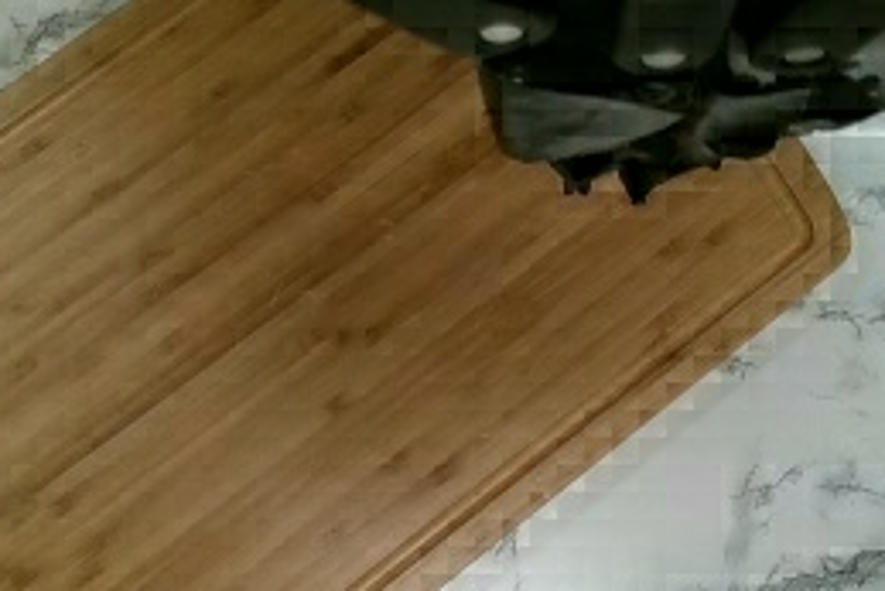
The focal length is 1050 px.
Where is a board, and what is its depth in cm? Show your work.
Location: (247, 367)
Opposite edges: (85, 36), (491, 538)
Apparent size = √((491 − 85)² + (538 − 36)²) = 646 px
Actual size ≈ 29.1 cm
Distance from the camera = focal length × actual size / apparent size = 1050 × 29.1 / 646 = 47.3 cm
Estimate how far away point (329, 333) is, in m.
0.454
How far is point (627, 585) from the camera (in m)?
0.450
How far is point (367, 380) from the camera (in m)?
0.450
